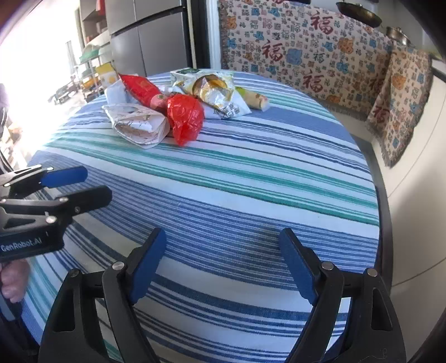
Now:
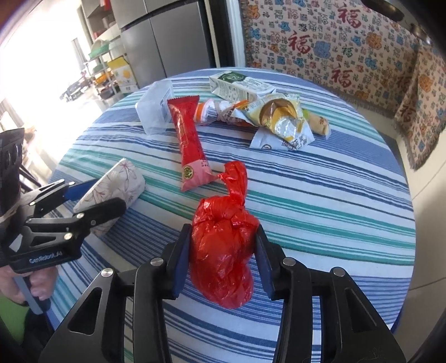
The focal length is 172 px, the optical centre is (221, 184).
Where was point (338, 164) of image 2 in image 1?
[271, 128]
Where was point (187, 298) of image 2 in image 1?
[105, 226]
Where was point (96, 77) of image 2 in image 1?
[84, 81]
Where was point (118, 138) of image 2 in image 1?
[91, 121]
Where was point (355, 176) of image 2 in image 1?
[290, 137]
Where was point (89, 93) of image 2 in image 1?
[76, 99]
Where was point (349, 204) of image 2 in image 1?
[278, 156]
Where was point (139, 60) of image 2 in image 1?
[125, 67]
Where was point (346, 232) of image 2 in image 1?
[271, 178]
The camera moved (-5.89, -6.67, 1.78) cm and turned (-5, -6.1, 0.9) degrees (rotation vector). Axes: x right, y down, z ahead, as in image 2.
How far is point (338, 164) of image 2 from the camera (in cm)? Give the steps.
Match in image 1: (271, 128)
Lens distortion: too large to triangulate
Depth by eye ≈ 17.5 cm
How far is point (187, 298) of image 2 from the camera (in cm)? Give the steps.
Match in image 1: (105, 226)
Lens distortion: too large to triangulate
Depth by eye ≈ 11.7 cm
